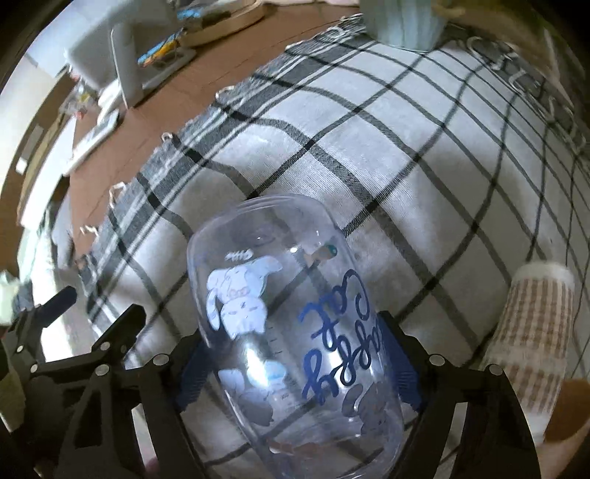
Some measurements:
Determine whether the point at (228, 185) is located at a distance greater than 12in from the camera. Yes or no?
no
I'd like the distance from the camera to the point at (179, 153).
6.8in
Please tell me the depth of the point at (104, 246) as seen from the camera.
6.9in
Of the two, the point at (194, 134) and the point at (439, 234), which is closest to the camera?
the point at (439, 234)
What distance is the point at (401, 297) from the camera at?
4.8in
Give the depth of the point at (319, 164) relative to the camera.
5.7in
